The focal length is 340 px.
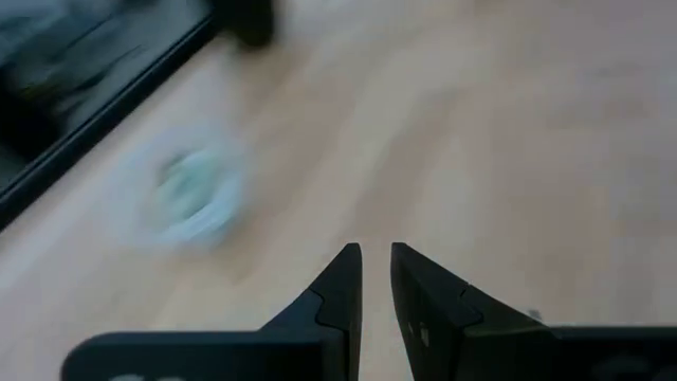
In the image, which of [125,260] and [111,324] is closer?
[111,324]

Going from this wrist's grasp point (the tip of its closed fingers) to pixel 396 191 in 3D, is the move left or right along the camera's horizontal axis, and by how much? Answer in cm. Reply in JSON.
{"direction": "right", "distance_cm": 3.4}

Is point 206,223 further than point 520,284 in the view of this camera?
Yes

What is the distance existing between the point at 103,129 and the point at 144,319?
0.236 meters

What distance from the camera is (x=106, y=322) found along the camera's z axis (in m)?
0.255

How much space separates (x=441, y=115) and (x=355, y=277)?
26.1cm

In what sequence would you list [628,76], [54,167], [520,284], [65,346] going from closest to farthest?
1. [520,284]
2. [65,346]
3. [628,76]
4. [54,167]

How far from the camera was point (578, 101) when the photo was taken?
292mm

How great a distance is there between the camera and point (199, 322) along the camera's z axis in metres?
0.243

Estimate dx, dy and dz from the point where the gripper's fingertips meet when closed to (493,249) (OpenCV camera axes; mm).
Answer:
(95, 19, 125)

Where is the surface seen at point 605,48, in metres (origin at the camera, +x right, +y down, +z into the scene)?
(0.250, -0.138, 0.320)

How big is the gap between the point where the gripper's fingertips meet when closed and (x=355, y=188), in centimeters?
17.4

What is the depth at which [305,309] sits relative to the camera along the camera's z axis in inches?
2.55

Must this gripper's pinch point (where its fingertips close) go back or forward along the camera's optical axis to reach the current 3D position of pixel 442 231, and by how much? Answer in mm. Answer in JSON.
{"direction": "forward", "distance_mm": 139}

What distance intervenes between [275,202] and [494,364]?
25.4cm

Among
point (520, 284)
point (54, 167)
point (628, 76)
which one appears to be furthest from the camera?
point (54, 167)

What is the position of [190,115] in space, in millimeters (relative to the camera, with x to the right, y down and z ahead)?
(-164, -86, 372)

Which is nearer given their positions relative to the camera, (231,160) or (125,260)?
(125,260)

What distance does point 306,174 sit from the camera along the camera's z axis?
0.300 m

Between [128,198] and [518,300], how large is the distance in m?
0.336

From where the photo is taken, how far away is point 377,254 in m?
0.248

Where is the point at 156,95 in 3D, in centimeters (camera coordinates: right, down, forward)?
(-22.1, -11.8, 40.5)

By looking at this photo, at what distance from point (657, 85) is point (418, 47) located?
0.212m

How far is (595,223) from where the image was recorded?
0.760 ft

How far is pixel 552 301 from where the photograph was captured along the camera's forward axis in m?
0.210

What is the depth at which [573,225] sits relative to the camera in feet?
0.767
